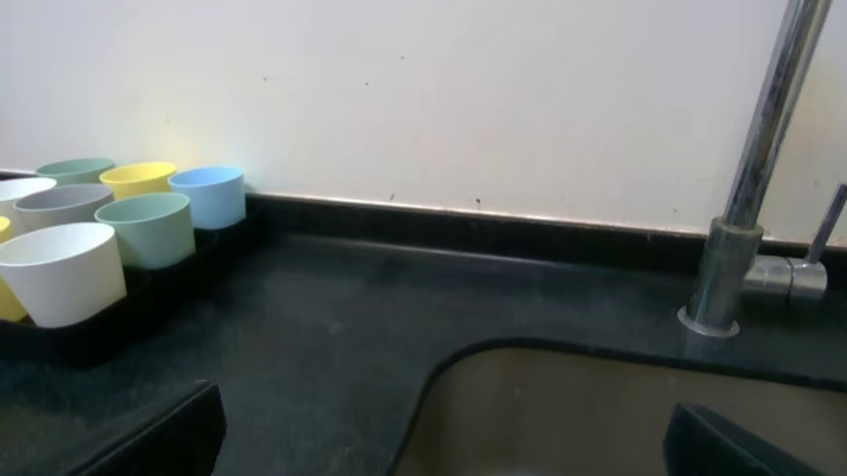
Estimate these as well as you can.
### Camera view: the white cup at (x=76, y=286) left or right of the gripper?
Left, judging by the image.

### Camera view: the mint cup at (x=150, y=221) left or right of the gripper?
Left, judging by the image.

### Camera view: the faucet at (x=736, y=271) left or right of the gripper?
Right, judging by the image.

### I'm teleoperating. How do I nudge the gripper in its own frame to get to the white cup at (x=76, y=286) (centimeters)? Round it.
Shift 28 cm left, 10 cm down and 21 cm forward.

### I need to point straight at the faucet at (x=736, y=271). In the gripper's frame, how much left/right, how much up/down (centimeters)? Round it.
The in-plane displacement from the gripper axis to the faucet at (x=736, y=271) amounts to 22 cm right and 10 cm down.

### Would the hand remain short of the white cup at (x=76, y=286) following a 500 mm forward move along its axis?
No

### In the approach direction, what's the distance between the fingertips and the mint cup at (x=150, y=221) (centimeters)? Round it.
Roughly 29 cm.

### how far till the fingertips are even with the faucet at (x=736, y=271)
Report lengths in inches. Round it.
That'd be 9 in.

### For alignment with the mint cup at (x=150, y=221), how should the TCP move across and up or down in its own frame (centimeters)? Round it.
The in-plane displacement from the gripper axis to the mint cup at (x=150, y=221) amounts to 26 cm left and 8 cm down.

